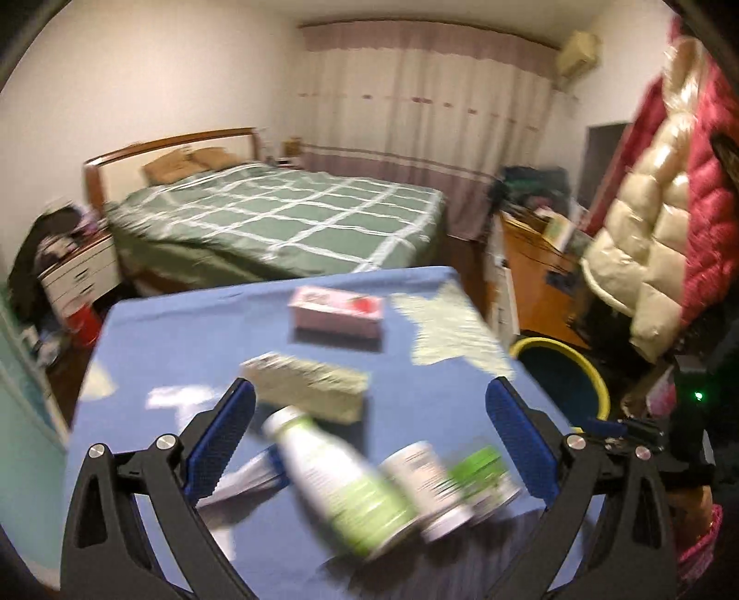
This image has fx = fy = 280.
Input: Say how far the spot at pixel [234, 139] is from the spot at pixel [435, 181]. Answer in m.
Output: 2.17m
Input: Roughly how far is the spot at pixel [507, 480] from the spot at pixel [219, 121] in the actual scene (m)?
Output: 3.13m
Input: I need the actual distance from the spot at pixel [517, 99] to the spot at pixel [212, 297], not the on-screen one. Answer in m.
Output: 3.19m
Input: Which of the spot at pixel [219, 121] and the spot at pixel [435, 181] is at the front, depth-wise?
Output: the spot at pixel [219, 121]
Input: How much extra depth does the spot at pixel [212, 297] have over the spot at pixel [209, 436] (m)?
Output: 0.33m
Input: Is the distance from the camera to the spot at pixel [507, 480] smaller than the distance from the camera to the spot at pixel [517, 99]? Write 1 for yes and 0 for no.
Output: 1
Input: If I'm looking through this camera, how far away is the spot at pixel [234, 139] (m)?
Output: 2.32m
